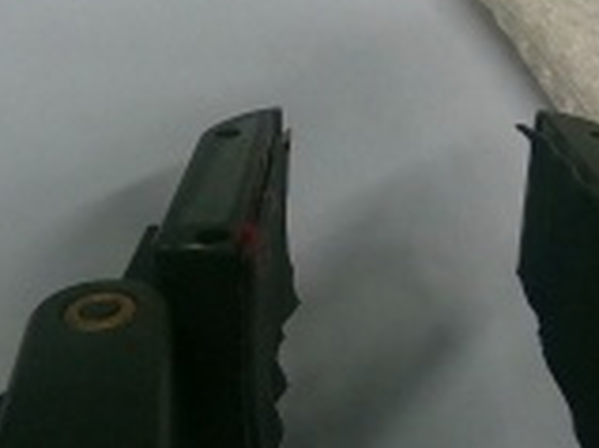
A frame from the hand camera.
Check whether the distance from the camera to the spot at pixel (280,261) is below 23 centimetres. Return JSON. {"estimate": true}
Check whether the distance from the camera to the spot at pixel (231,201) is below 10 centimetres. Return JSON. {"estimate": true}
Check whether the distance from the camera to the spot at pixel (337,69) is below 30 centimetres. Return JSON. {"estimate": true}
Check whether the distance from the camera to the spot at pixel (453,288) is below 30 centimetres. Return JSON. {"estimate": true}
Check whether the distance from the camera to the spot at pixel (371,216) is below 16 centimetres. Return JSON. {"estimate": true}
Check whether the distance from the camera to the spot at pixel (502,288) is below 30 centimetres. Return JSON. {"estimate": true}
